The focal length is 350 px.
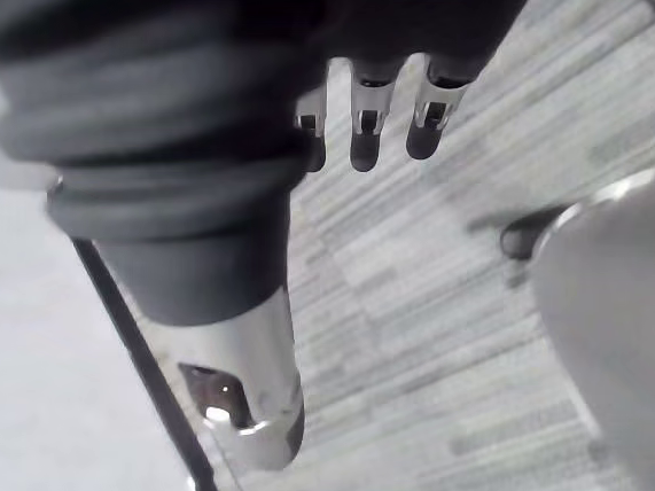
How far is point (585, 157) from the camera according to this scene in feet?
1.670

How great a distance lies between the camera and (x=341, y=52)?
7.3cm

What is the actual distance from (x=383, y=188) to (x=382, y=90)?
0.469 meters

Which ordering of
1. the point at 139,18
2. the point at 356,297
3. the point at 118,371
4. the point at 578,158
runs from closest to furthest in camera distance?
the point at 139,18, the point at 578,158, the point at 356,297, the point at 118,371

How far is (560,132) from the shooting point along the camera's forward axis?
51.7cm

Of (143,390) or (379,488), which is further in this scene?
(143,390)

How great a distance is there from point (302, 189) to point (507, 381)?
1.553ft

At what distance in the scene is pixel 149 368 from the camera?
0.812m

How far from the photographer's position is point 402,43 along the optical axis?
7.9cm

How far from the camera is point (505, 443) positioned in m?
0.560

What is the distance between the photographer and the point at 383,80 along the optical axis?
0.133 metres

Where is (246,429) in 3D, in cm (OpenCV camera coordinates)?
(-1.9, 4.4, 8.1)

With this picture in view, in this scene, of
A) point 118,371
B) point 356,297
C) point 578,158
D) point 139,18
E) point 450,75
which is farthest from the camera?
point 118,371

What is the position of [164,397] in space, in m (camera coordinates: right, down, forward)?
(-0.386, 0.360, 0.799)

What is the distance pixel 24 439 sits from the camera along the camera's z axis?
22.03 inches

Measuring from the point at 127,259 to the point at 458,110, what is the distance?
0.602 meters

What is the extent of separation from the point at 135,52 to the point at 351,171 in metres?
0.601

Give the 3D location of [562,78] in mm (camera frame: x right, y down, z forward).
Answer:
(335, -238, 514)

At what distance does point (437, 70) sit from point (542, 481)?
671 mm

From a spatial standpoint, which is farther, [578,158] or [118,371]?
[118,371]

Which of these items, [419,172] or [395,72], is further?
[419,172]

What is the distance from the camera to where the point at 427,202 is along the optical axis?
1.915ft

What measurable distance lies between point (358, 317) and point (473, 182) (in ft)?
0.971
